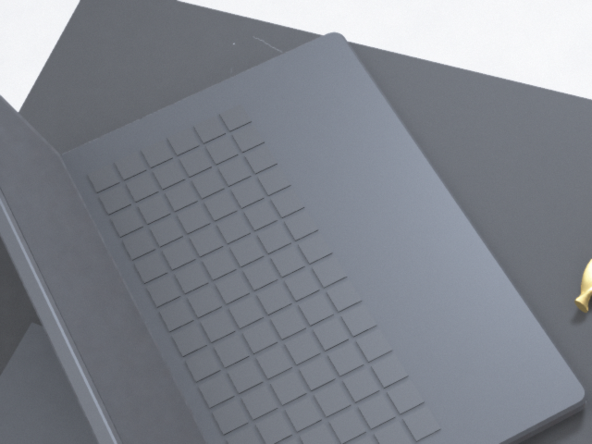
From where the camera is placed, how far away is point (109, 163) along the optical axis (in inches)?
36.88

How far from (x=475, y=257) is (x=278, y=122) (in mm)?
162

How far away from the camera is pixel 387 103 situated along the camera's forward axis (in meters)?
0.944

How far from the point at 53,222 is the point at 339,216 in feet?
0.643

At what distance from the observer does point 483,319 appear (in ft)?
2.812

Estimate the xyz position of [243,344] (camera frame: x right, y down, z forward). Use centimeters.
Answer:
(-3.1, 7.3, 86.1)

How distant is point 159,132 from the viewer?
0.946m

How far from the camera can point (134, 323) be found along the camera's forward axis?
83.5cm

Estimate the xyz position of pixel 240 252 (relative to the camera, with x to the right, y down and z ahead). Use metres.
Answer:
(-0.034, 0.019, 0.893)

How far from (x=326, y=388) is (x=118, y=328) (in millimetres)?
133

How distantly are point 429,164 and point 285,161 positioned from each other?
0.092 metres

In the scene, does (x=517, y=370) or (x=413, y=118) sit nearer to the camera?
(x=517, y=370)

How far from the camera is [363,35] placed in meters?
1.925

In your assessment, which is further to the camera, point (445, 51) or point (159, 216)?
point (445, 51)

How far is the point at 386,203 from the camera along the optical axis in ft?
2.966

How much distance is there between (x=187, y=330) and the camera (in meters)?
0.868

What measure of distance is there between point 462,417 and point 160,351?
7.20 inches

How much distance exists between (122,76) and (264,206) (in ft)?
0.516

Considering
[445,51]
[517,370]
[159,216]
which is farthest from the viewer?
[445,51]

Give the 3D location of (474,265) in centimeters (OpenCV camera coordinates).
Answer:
(10.9, 2.6, 87.7)

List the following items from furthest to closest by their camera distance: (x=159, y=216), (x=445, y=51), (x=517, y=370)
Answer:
(x=445, y=51) → (x=159, y=216) → (x=517, y=370)

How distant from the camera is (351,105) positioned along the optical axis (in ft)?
3.100

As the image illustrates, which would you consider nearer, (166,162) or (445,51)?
(166,162)
